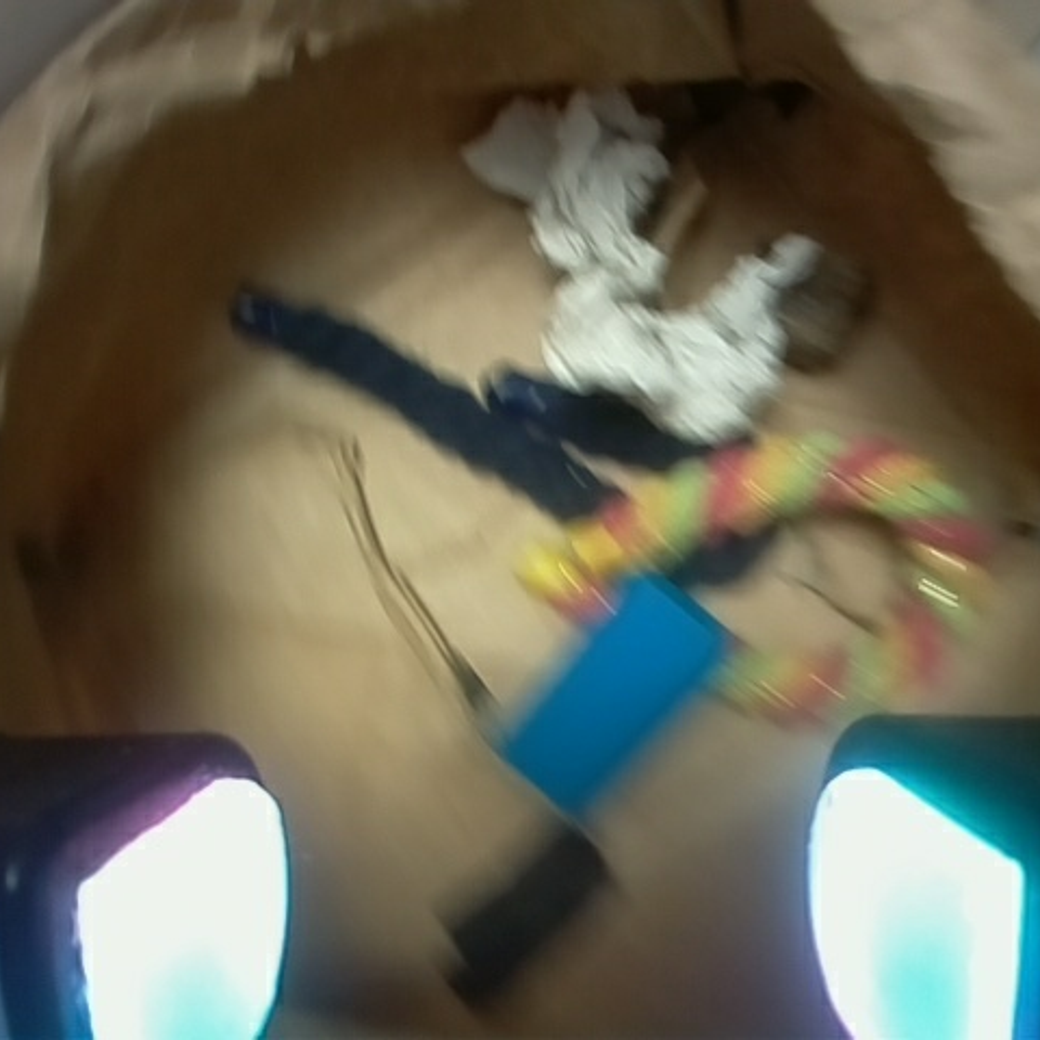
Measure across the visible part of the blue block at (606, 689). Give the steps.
Real size ≈ 2.8 cm
Edge pixels: (570, 661), (659, 730)
Size in the image = √((659 - 570)² + (730 - 661)²) = 113 px
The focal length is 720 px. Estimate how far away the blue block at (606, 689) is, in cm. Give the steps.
Depth = focal length · real size / size in the image = 720 · 2.8 / 113 = 17.8 cm
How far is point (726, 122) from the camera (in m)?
0.19
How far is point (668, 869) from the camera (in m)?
0.19
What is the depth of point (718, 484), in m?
0.18
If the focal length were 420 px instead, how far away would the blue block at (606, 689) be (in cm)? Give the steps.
Depth = focal length · real size / size in the image = 420 · 2.8 / 113 = 10.4 cm
